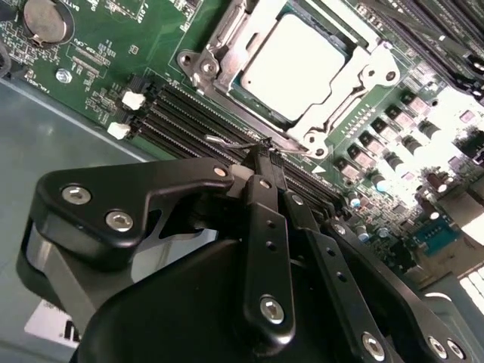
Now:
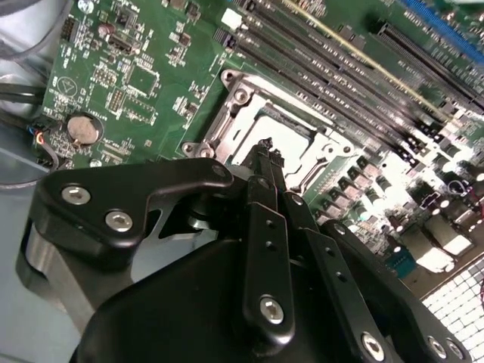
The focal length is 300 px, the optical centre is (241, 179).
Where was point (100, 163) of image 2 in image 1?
[69, 77]
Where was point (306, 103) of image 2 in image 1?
[347, 3]
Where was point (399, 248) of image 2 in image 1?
[437, 214]
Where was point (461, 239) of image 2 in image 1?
out of view
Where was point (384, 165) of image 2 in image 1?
[434, 102]
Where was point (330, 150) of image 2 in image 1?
[371, 72]
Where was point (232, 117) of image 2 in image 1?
[247, 14]
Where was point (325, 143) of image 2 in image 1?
[366, 62]
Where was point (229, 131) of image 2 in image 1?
[241, 34]
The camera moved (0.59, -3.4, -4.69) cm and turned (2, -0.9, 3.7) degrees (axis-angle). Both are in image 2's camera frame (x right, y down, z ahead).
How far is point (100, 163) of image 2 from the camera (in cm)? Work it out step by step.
Same point in image 1: (69, 77)
Lens distortion: small
With the camera's turn undone = (69, 77) rotated by (-2, 0.9, -3.7) degrees = (71, 100)
Disparity in y = 100 − 163 = -63 px
Pixels from centre = 100 − 179 = -79 px
Depth = (focal length × move down − pixels from centre × move ahead) / disparity = (300 × (-3.4) − (-79) × (-4.69)) / (-63) = (-1020 − 370.51) / (-63) = -1390.51 / (-63) = 22.1 cm
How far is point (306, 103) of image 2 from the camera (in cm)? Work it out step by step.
Same point in image 1: (347, 3)
Lens distortion: small
With the camera's turn undone = (347, 3) rotated by (-2, 0.9, -3.7) degrees = (339, 9)
Disparity in y = 9 − 103 = -94 px
Pixels from centre = 9 − 179 = -170 px
Depth = (focal length × move down − pixels from centre × move ahead) / disparity = (300 × (-3.4) − (-170) × (-4.69)) / (-94) = (-1020 − 797.3) / (-94) = -1817.3 / (-94) = 19.3 cm
